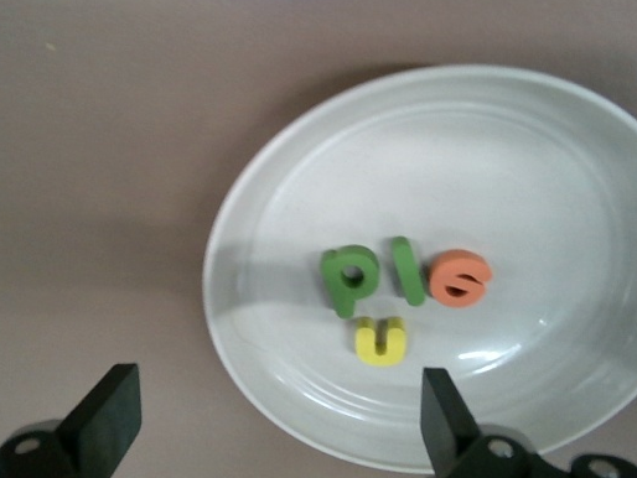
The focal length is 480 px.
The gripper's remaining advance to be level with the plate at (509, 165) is 1.5 in.
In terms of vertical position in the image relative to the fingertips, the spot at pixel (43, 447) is further down.
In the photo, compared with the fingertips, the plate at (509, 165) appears higher.
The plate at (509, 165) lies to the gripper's right.
